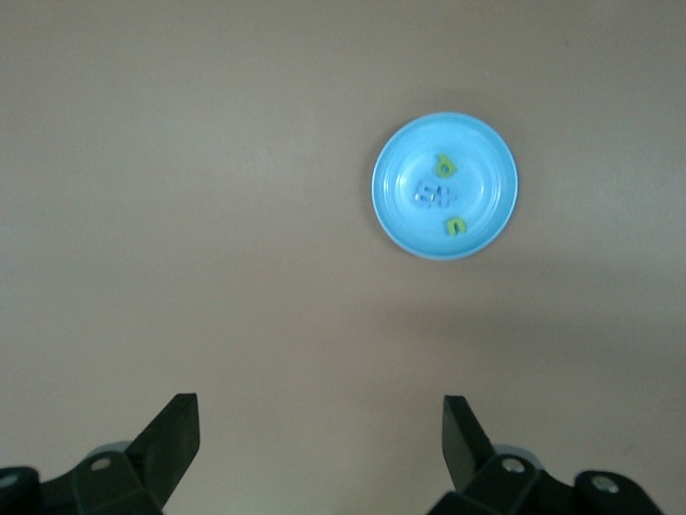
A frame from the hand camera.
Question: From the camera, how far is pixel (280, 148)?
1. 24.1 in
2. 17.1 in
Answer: 1. 24.1 in

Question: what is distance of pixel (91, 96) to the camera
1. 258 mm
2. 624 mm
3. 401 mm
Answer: 2. 624 mm

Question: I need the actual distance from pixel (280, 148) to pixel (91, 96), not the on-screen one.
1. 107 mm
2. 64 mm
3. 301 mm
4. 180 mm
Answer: 3. 301 mm

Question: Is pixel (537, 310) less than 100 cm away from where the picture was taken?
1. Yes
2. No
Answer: 1. Yes

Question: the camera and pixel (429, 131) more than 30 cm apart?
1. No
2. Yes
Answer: 2. Yes

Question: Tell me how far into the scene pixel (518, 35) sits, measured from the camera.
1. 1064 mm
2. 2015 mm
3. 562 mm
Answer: 3. 562 mm

